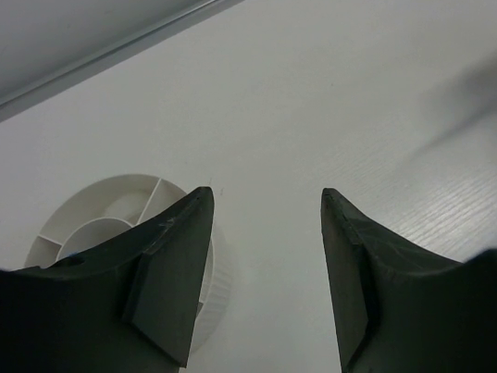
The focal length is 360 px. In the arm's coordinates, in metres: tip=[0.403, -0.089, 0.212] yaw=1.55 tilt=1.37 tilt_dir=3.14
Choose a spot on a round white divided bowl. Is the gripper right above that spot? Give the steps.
Round white divided bowl: at (113, 205)
Spot straight below the gripper: (294, 277)
Error right in the image ≈ -0.144 m
Error up in the image ≈ 0.047 m
Image right, in the arm's axes = (cos(yaw), sin(yaw)) = (cos(1.55), sin(1.55)) = (0.021, 1.000)
Image up, in the arm's axes = (-sin(yaw), cos(yaw)) = (-1.000, 0.021)
Move = error right × image right + error up × image up = -0.144 × (0.021, 1.000) + 0.047 × (-1.000, 0.021) = (-0.050, -0.143) m
Target = tip + move = (0.403, -0.089) + (-0.050, -0.143) = (0.353, -0.232) m
Length of the move = √((-0.050)² + (-0.143)²) = 0.151 m
Lined up (within 0.02 m)? 0.151 ≥ 0.02, so no
